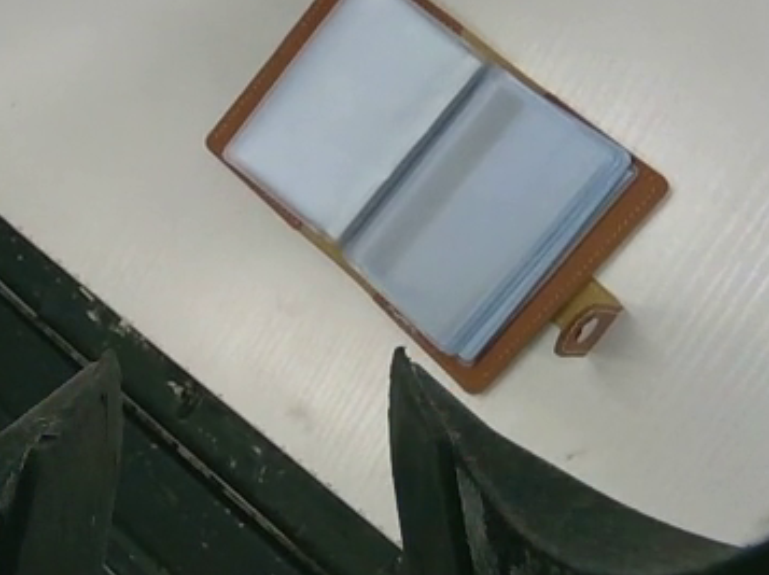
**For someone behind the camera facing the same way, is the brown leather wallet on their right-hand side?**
yes

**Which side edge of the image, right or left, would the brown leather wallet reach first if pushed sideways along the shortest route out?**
right

